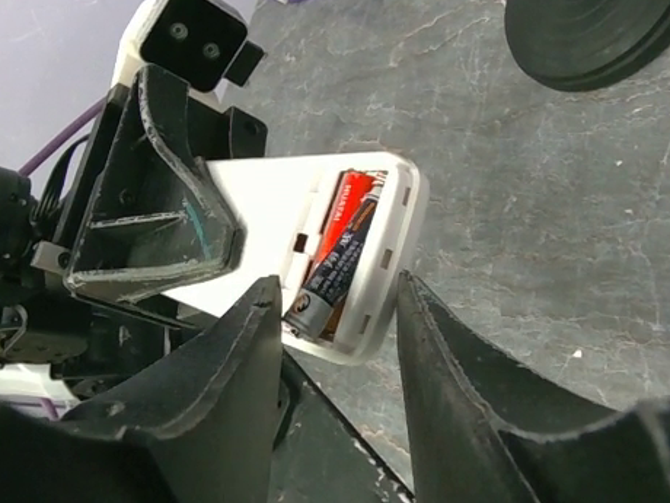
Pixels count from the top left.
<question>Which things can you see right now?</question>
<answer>I can see a white device, a red battery, a black battery, black gripper parts, a round black object and a grey surface.</answer>
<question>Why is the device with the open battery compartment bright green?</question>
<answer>It isn't green; the device is white.</answer>
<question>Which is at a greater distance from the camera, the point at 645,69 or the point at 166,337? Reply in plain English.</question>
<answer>Probably the point at 166,337.</answer>
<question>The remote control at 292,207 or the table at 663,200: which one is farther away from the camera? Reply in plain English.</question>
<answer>Looks like the table.</answer>
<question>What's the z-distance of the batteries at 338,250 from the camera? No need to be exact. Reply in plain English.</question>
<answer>Its depth is about 0.16 m.</answer>
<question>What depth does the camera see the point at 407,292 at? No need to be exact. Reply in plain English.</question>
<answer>0.13 m, roughly.</answer>
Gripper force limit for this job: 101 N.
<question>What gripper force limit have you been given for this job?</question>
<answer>The gripper force limit is 101 N.</answer>
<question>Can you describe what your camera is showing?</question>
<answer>A black robotic gripper is holding a white device with an open battery compartment, where a red battery and a black one are visible, above a grey, stone-like surface.</answer>
